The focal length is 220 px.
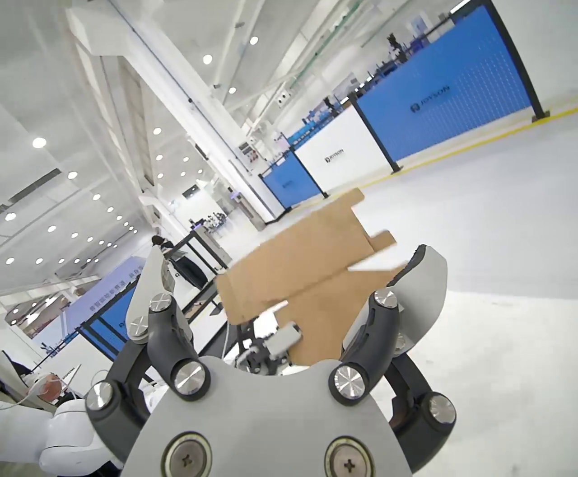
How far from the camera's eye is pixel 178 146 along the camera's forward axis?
17.583 ft

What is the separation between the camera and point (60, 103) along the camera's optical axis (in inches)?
118.49

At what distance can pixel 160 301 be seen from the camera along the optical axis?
0.09m

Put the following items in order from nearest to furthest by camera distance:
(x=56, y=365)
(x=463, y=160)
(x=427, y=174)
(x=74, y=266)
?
1. (x=463, y=160)
2. (x=427, y=174)
3. (x=56, y=365)
4. (x=74, y=266)

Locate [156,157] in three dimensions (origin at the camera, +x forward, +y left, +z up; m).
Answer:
(5.193, 2.946, 1.802)

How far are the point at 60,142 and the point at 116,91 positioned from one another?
1.28 meters

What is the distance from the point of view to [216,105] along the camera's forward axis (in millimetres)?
3951

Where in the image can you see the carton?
(311, 281)

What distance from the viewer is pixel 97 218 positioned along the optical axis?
210.30 inches

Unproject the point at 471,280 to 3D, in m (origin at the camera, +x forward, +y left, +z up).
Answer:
(1.027, -0.972, -0.240)

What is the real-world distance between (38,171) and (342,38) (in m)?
6.07

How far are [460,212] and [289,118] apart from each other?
4730 mm

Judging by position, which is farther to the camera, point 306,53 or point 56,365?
point 306,53

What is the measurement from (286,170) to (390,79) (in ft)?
7.46

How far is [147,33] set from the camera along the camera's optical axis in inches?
105.84

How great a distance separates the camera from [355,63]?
4156 millimetres

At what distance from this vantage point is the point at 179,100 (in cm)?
347.0

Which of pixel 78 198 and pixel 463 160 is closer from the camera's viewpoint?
pixel 463 160
